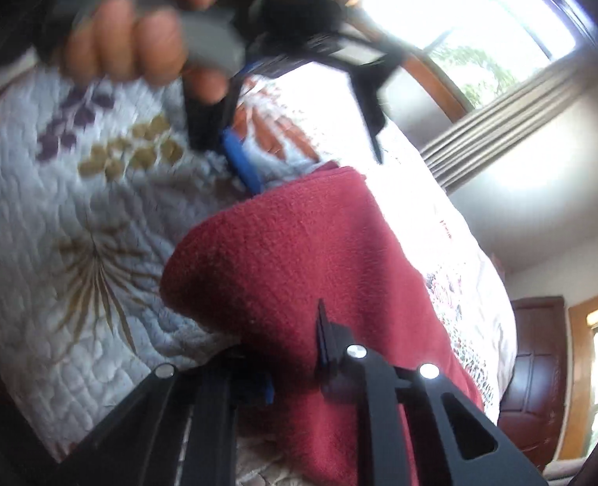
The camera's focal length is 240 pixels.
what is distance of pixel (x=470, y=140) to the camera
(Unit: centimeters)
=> approx. 115.1 centimeters
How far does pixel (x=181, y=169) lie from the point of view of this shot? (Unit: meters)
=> approx. 0.171 meters
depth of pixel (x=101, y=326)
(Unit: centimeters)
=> approx. 11.0 centimeters
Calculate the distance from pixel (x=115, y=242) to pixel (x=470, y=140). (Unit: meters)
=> approx. 1.736 meters
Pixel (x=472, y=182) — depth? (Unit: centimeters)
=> approx. 132.2 centimeters
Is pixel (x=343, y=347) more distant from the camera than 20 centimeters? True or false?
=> false
